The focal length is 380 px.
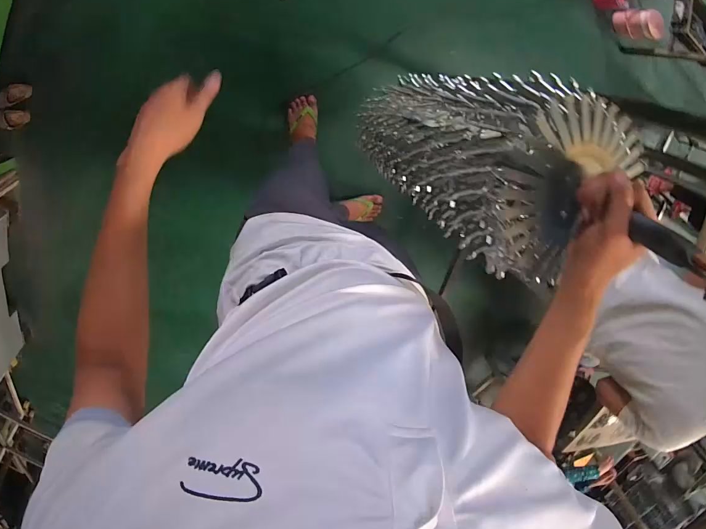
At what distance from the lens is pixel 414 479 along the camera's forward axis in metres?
0.175

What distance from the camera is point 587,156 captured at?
0.323 meters

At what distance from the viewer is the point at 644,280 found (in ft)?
2.552

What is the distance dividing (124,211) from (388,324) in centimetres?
27.6

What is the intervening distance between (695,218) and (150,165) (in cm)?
256.6

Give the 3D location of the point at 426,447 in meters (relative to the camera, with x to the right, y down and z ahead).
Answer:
(0.041, 0.107, 0.199)

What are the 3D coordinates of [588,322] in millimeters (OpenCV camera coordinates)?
(233, 65, 324)

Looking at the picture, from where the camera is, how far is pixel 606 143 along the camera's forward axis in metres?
0.317

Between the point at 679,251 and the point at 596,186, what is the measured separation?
0.358 ft

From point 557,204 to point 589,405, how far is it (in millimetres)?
1421

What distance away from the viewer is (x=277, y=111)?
1.260 meters

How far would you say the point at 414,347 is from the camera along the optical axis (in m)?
0.302

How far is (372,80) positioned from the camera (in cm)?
130.1

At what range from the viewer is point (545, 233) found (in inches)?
14.17

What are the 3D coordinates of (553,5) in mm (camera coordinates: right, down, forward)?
(913, -1144, 1237)

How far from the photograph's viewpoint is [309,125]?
1264 millimetres

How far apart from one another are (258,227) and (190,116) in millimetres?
171
